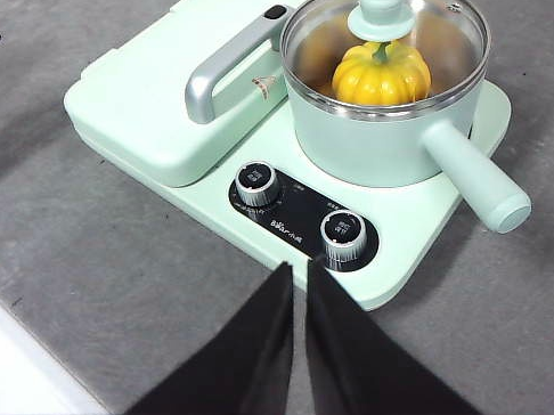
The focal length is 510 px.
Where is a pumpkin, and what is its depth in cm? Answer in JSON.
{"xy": [377, 74], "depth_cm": 42.4}
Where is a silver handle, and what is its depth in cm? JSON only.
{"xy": [267, 26], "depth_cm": 45.1}
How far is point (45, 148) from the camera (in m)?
0.563
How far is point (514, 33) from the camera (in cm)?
59.9
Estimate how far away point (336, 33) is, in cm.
44.8
